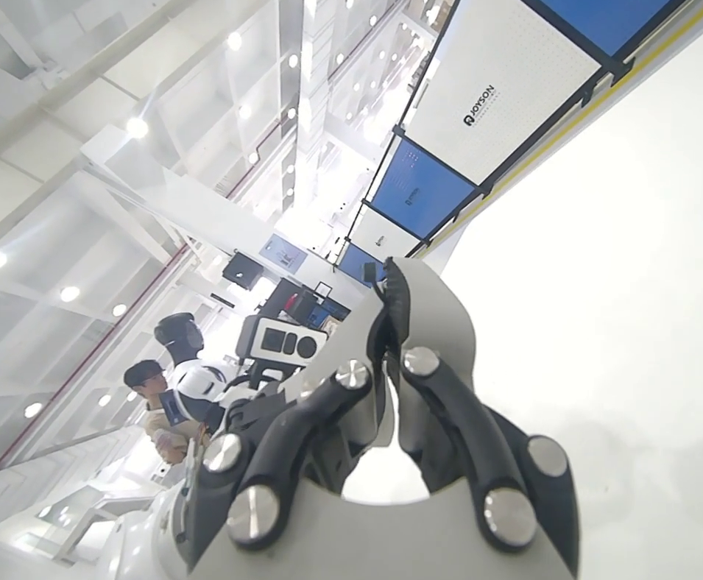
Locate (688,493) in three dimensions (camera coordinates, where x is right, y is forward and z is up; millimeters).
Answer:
(148, 121, -90)

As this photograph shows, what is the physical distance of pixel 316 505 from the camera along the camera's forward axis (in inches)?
2.55

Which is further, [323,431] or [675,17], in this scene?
[675,17]

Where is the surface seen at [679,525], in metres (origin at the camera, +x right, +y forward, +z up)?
(0.141, 0.120, -0.101)

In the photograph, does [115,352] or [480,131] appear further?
[115,352]

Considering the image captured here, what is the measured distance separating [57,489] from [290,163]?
5490mm

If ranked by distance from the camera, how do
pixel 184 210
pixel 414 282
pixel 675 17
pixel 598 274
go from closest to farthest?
1. pixel 414 282
2. pixel 598 274
3. pixel 675 17
4. pixel 184 210

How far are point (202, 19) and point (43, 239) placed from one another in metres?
2.81

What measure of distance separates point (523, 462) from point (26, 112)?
4555 millimetres

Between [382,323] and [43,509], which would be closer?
[382,323]

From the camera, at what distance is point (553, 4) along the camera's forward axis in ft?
4.67

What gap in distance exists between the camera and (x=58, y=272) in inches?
168.17

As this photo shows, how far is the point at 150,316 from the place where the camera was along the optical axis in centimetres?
514.7

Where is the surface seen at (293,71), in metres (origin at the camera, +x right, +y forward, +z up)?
(-0.792, 4.925, 3.198)

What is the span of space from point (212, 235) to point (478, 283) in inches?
151.57

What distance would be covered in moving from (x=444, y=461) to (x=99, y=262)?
5427 mm

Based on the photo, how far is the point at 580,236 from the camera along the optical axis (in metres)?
0.29

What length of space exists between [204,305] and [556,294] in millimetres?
5526

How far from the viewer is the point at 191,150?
14.704 ft

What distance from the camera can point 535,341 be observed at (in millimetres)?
276

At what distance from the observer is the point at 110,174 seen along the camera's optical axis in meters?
3.56

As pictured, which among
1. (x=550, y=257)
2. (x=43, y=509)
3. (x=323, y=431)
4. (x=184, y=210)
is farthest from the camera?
(x=43, y=509)

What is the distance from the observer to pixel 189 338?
4.809ft
